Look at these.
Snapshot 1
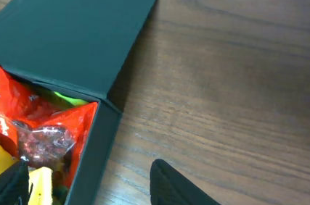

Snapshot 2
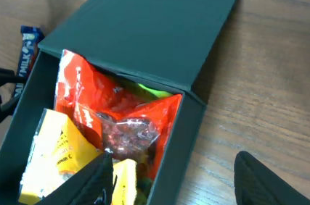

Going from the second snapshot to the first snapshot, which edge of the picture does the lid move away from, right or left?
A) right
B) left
A

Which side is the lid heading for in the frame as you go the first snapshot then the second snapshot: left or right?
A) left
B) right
B

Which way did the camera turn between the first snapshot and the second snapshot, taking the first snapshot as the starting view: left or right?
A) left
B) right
A

